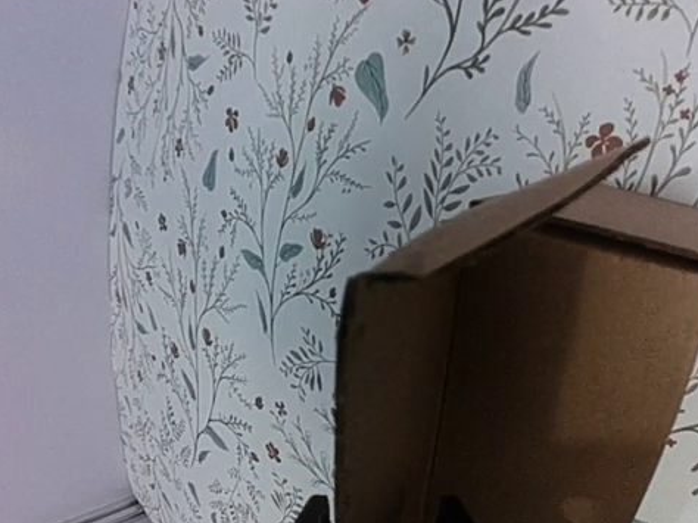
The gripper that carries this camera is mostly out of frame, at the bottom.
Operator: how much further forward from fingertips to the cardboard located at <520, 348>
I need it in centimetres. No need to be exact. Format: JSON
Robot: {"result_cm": 2}
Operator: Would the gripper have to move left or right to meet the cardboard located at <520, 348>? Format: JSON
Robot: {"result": "right"}
